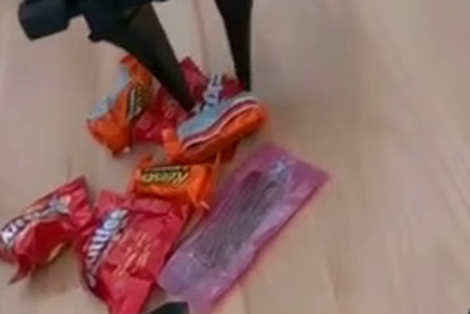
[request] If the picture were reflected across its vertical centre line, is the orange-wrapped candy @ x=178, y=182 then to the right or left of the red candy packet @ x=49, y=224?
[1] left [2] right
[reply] 1
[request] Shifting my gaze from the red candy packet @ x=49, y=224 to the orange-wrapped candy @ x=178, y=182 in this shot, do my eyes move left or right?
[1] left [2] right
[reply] 2
